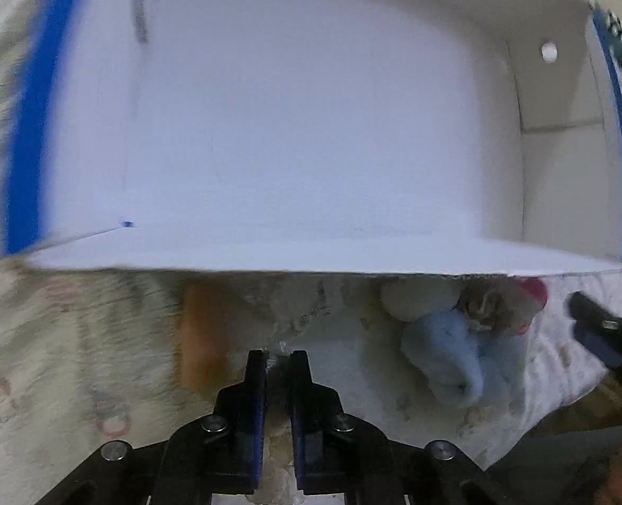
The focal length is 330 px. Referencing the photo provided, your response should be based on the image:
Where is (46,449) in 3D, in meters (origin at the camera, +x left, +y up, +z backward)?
(0.129, -0.097, -0.099)

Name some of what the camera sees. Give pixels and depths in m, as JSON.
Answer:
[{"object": "light blue soft toy", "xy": [455, 358], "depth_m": 0.144}, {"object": "small cream-and-brown plush toy", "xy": [277, 480], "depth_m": 0.097}]

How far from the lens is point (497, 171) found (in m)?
0.239

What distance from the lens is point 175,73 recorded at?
0.147m

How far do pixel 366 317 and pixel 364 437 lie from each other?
0.361 ft

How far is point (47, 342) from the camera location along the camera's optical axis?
113 millimetres

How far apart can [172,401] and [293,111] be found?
164 mm

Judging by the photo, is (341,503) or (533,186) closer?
(341,503)

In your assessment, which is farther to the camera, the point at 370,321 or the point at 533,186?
the point at 533,186

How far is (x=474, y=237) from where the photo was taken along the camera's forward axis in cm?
22.8

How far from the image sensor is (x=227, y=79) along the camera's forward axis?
0.157 meters

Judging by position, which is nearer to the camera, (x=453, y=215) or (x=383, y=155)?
(x=383, y=155)

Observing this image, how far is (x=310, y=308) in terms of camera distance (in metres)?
0.167

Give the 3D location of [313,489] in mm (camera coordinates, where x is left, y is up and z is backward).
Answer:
(-2, -54, -61)

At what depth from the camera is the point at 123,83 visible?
11.5 centimetres

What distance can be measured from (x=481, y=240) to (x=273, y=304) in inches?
6.80

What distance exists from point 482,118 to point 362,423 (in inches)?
10.00

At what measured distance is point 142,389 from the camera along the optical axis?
5.03 inches
